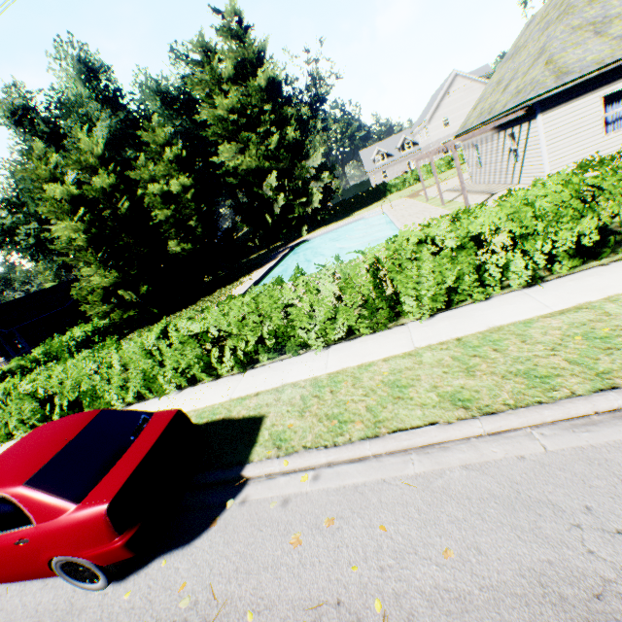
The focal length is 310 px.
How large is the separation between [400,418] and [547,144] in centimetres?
1458

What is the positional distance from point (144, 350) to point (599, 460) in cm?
891

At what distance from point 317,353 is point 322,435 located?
269 cm

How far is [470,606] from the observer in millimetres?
2344

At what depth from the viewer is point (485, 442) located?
3.54 metres

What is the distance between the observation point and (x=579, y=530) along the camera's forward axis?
250cm

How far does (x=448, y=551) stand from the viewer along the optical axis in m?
2.72

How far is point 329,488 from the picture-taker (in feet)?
12.5

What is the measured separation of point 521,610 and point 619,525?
104 centimetres

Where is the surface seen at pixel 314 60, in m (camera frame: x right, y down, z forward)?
(0.34, -24.92, 30.97)

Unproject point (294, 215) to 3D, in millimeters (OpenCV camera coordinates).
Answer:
(-1914, -11428, 37125)

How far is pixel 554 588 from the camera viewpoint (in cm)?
226

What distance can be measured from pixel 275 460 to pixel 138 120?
50.2m

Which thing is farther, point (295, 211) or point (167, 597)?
point (295, 211)

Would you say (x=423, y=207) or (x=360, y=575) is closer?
(x=360, y=575)

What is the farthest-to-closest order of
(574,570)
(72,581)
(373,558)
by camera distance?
(72,581)
(373,558)
(574,570)

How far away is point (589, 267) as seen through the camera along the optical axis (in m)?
5.81

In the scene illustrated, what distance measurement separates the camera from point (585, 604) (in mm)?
2133

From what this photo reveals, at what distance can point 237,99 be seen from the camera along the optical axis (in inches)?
1332

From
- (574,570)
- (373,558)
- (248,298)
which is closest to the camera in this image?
(574,570)

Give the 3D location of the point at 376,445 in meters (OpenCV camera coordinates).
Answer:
(0.84, 1.72, 3.96)

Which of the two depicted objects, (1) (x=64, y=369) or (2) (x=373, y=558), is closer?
(2) (x=373, y=558)

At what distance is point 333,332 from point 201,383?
153 inches
